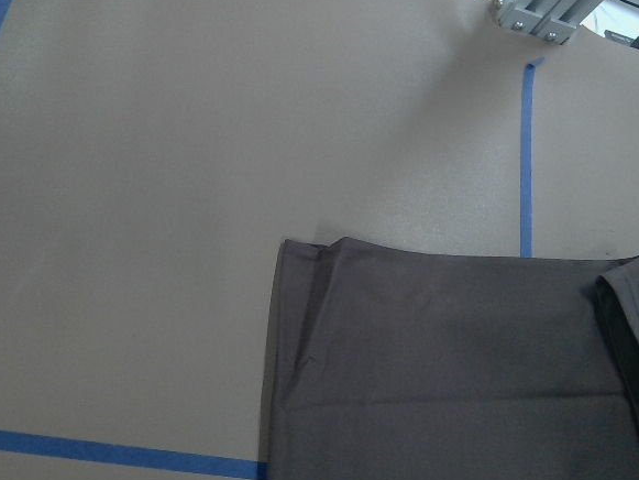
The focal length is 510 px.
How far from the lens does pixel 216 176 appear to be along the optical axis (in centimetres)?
34.8

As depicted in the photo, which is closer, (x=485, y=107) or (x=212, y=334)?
(x=212, y=334)

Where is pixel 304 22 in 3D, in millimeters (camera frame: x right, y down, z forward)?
(-12, -169, 403)

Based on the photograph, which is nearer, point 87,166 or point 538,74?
point 87,166

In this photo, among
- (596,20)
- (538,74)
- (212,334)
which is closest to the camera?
(212,334)

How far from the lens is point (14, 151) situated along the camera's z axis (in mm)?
322

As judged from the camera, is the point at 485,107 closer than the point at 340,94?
No

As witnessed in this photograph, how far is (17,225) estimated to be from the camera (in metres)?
0.309

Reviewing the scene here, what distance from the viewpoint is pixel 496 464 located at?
33.0 centimetres

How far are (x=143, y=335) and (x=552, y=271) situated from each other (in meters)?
0.296

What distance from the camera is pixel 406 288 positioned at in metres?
0.353

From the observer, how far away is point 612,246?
0.407 metres

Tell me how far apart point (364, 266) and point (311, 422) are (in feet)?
0.352

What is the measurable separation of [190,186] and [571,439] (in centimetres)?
31.2

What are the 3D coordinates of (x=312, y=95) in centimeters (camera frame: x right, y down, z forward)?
(-0.5, -10.8, 38.5)

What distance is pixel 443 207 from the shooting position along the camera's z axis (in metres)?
0.382

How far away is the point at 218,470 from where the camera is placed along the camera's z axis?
0.293 meters

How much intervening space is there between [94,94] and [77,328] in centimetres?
15.6

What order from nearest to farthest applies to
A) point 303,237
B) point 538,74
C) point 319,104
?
point 303,237
point 319,104
point 538,74

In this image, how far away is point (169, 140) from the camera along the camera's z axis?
1.142 ft

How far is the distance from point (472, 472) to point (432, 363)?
0.072 meters

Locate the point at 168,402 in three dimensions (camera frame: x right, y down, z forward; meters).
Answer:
(-0.088, 0.095, 0.298)

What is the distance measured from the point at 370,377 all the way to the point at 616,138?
309 mm
